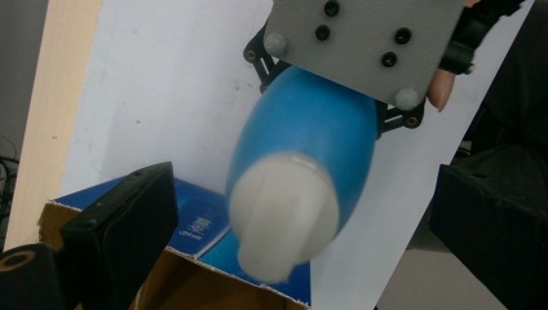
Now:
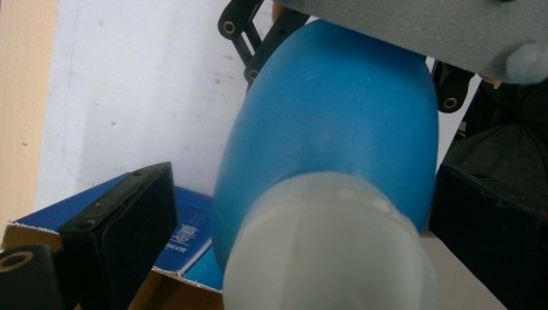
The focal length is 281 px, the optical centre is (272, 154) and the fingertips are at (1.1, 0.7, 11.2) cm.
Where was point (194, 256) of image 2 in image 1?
[208, 244]
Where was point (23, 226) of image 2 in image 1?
[60, 205]
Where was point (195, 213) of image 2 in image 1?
[209, 208]
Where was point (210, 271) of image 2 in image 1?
[223, 258]
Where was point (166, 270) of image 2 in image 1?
[183, 253]
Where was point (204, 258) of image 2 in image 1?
[218, 247]
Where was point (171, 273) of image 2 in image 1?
[188, 256]
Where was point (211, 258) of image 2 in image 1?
[224, 248]
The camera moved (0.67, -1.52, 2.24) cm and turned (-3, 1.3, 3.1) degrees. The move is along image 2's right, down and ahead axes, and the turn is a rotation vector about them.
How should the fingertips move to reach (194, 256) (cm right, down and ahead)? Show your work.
Match in image 1: (208, 244)
Lens distortion: small
Without the rotation = (208, 244) rotated by (3, -1.3, -3.1) degrees = (207, 232)
Shift in y = 232 - 256 = -24 px
Pixels from centre = 232 - 154 = 78 px
Depth = (focal length * move down - pixels from centre * move ahead) / shift = (281 * (-1.52) - 78 * 2.24) / (-24) = (-427.12 - 174.72) / (-24) = -601.84 / (-24) = 25.1 cm
Right of the camera = (x - centre x) * depth / focal length = (194 - 272) * 25.1 / 281 = -7.0 cm
Down from the camera = (y - centre y) * depth / focal length = (256 - 154) * 25.1 / 281 = 9.1 cm
From the fingertips = (right, down, depth) - fingertips = (-7.0, 9.1, 25.1) - (1.1, 0.7, 11.2) = (-8.1, 8.4, 13.9) cm
Between the fingers? no
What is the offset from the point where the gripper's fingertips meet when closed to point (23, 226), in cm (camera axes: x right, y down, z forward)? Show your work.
Match in image 1: (60, 205)
Lens distortion: small
Without the rotation = (60, 205) rotated by (3, -1.3, -3.1) degrees = (55, 202)
Shift in x = 55 - 23 = 32 px
Pixels from centre = 55 - 272 = -217 px
Depth = (focal length * move right - pixels from centre * move ahead) / shift = (281 * 0.67 - (-217) * 2.24) / 32 = (188.27 - (-486.08)) / 32 = 674.35 / 32 = 21.1 cm
Right of the camera: about -18.9 cm
Down from the camera: about 5.5 cm
From the fingertips = (right, down, depth) - fingertips = (-18.9, 5.5, 21.1) - (1.1, 0.7, 11.2) = (-20.0, 4.8, 9.9) cm
Between the fingers? no
